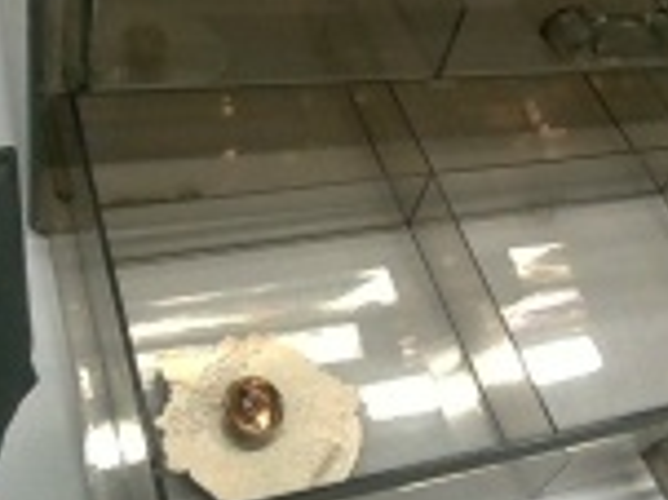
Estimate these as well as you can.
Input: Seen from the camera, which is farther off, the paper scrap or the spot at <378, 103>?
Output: The spot at <378, 103>
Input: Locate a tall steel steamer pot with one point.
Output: Not visible
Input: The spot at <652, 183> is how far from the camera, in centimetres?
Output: 24.9 centimetres
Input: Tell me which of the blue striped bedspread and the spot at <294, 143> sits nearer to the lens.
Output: Not found
